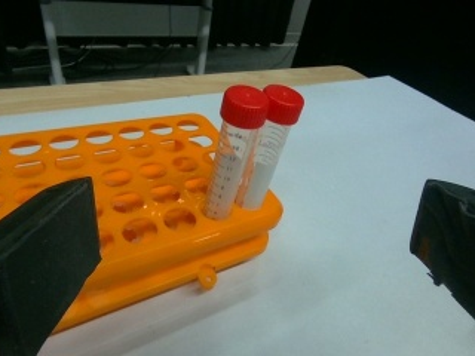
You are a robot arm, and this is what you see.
I want to know how far the red cap at (244, 100) is from the camera. No need to be exact. Tell me briefly.
Answer:
Around 5 in.
